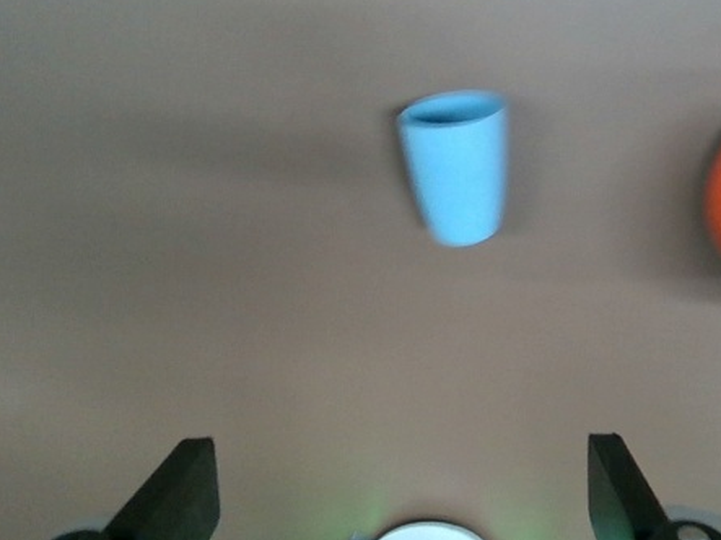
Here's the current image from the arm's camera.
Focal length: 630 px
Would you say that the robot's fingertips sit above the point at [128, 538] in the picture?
yes

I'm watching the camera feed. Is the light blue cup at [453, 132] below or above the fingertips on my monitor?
above

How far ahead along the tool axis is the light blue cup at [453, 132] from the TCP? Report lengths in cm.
roughly 29.9 cm

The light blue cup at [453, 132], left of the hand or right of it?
right

